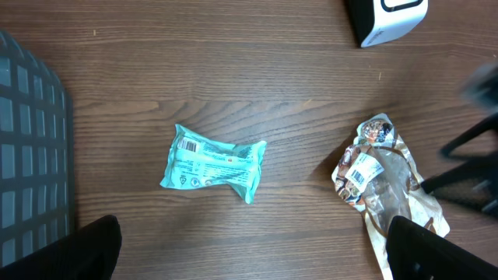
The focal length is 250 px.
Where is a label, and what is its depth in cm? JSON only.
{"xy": [367, 168], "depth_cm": 35.0}
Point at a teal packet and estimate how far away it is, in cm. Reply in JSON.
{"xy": [208, 162], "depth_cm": 32.6}
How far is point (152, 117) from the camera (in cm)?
34.9
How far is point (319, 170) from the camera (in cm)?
38.0
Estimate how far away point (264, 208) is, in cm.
36.3
